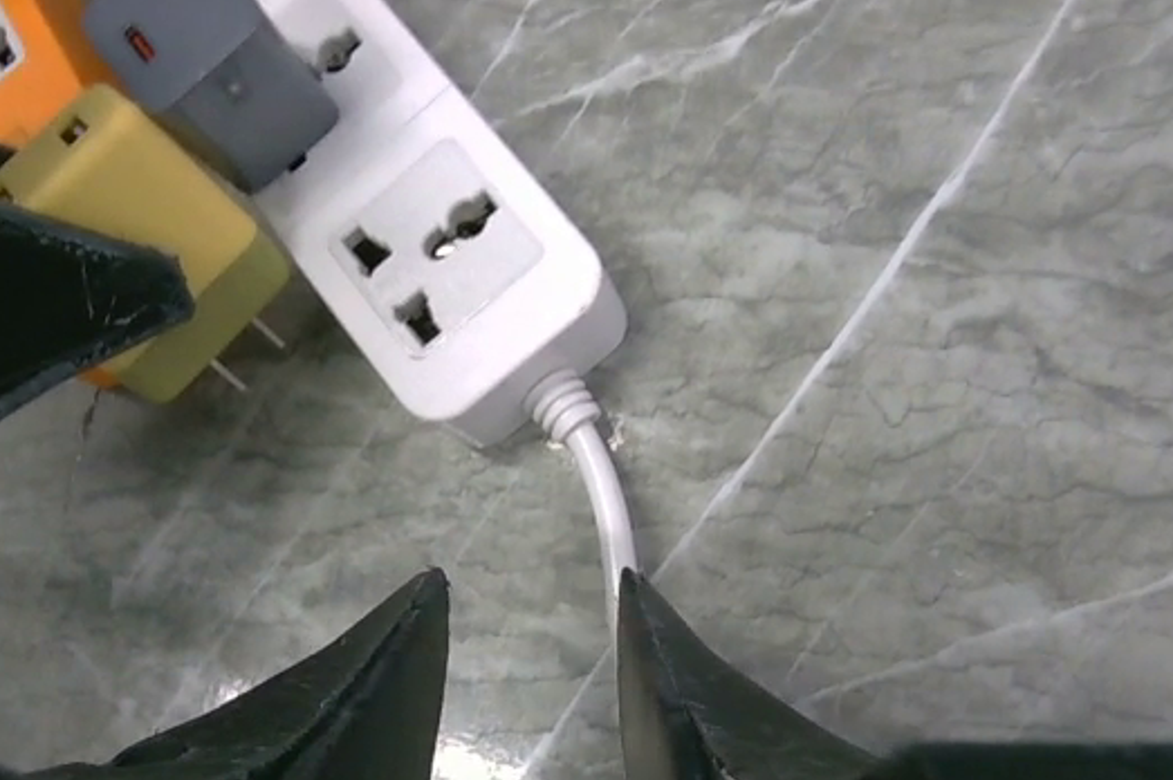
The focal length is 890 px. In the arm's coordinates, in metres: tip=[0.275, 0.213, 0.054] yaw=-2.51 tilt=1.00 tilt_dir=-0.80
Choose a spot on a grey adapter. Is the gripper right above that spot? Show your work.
Grey adapter: pixel (180, 32)
Going straight down, the gripper lands at: (583, 595)
Gap right in the picture ~ -0.058 m
Gap up in the picture ~ 0.098 m
Picture right, in the arm's axes = (cos(yaw), sin(yaw)) = (cos(-2.51), sin(-2.51)) = (-0.807, -0.590)
Picture up, in the arm's axes = (-sin(yaw), cos(yaw)) = (0.590, -0.807)
Move = gap right * picture right + gap up * picture up = -0.058 * (-0.807, -0.590) + 0.098 * (0.590, -0.807) = (0.105, -0.045) m
Target = tip + move = (0.275, 0.213) + (0.105, -0.045) = (0.380, 0.168) m
Distance to move = sqrt(0.105**2 + (-0.045)**2) = 0.114 m
Lined up (within 0.02 m)? 0.114 >= 0.02, so no
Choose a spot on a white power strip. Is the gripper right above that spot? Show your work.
White power strip: pixel (465, 285)
Going straight down, the gripper lands at: (583, 595)
Gap right in the picture ~ -0.017 m
Gap up in the picture ~ 0.061 m
Picture right, in the arm's axes = (cos(yaw), sin(yaw)) = (cos(-2.51), sin(-2.51)) = (-0.807, -0.590)
Picture up, in the arm's axes = (-sin(yaw), cos(yaw)) = (0.590, -0.807)
Move = gap right * picture right + gap up * picture up = -0.017 * (-0.807, -0.590) + 0.061 * (0.590, -0.807) = (0.050, -0.039) m
Target = tip + move = (0.275, 0.213) + (0.050, -0.039) = (0.325, 0.174) m
Distance to move = sqrt(0.050**2 + (-0.039)**2) = 0.063 m
Lined up (within 0.02 m)? 0.063 >= 0.02, so no
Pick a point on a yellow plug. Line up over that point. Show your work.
Yellow plug: pixel (102, 169)
Going straight down, the gripper lands at: (583, 595)
Gap right in the picture ~ -0.071 m
Gap up in the picture ~ 0.074 m
Picture right, in the arm's axes = (cos(yaw), sin(yaw)) = (cos(-2.51), sin(-2.51)) = (-0.807, -0.590)
Picture up, in the arm's axes = (-sin(yaw), cos(yaw)) = (0.590, -0.807)
Move = gap right * picture right + gap up * picture up = -0.071 * (-0.807, -0.590) + 0.074 * (0.590, -0.807) = (0.101, -0.018) m
Target = tip + move = (0.275, 0.213) + (0.101, -0.018) = (0.376, 0.195) m
Distance to move = sqrt(0.101**2 + (-0.018)**2) = 0.103 m
Lined up before moving (within 0.02 m)? 0.103 >= 0.02, so no
